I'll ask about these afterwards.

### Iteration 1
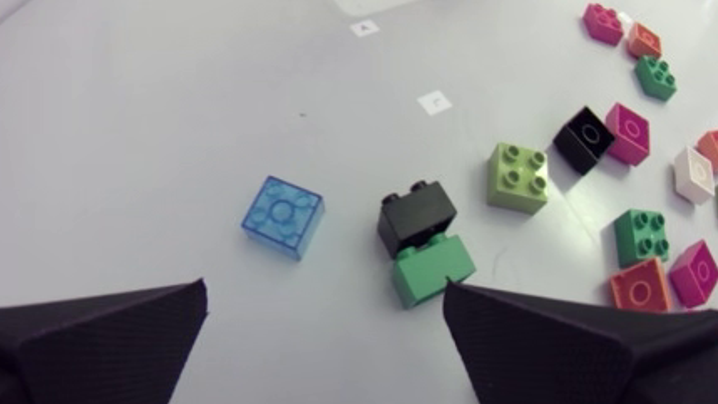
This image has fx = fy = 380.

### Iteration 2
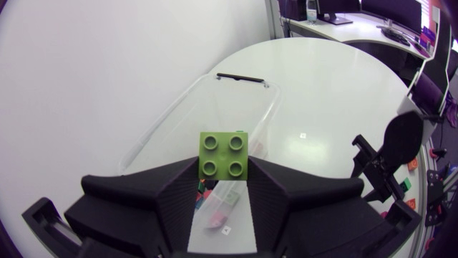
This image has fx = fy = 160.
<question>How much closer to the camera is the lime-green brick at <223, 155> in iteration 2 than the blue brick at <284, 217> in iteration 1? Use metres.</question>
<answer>0.086 meters</answer>
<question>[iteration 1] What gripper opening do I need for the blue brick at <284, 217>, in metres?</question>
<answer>about 0.034 meters</answer>
